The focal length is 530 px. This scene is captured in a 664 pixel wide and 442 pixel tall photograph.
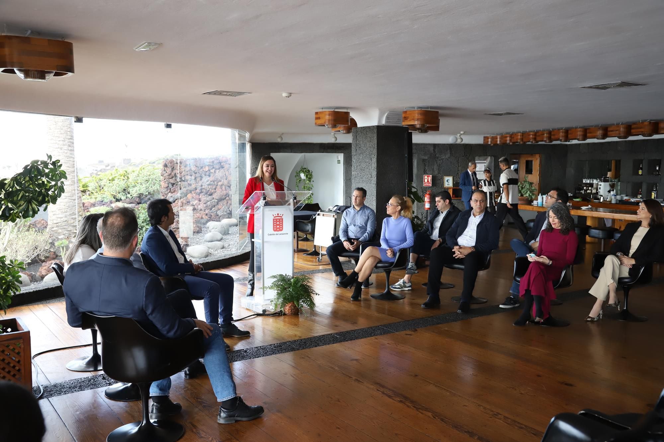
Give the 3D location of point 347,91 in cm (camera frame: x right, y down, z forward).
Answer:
(18, -152, 626)

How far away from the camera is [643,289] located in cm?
713

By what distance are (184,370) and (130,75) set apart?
2.90m

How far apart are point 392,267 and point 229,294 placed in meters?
2.10

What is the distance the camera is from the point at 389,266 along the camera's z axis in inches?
245

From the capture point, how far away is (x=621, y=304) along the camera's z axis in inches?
252

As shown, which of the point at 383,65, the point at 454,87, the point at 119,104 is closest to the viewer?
the point at 383,65

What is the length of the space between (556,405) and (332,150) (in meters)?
10.9

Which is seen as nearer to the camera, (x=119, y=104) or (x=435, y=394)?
(x=435, y=394)

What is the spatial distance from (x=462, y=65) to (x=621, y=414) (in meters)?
3.29

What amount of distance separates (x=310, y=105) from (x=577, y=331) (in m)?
4.55

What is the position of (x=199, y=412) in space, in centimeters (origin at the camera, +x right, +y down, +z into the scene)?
(-86, 124, 344)

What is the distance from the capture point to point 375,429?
10.5 ft

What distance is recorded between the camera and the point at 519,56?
4277mm

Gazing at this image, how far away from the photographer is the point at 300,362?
434cm

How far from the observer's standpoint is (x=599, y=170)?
14.8 m

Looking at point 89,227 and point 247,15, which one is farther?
point 89,227

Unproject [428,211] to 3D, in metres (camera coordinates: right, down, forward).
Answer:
(2.40, -0.25, 13.20)

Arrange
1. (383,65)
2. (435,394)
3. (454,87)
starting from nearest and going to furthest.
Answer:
(435,394) → (383,65) → (454,87)

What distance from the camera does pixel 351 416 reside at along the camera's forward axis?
11.1 feet

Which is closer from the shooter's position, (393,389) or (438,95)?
(393,389)

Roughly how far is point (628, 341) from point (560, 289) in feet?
7.37

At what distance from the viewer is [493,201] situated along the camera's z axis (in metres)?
12.9
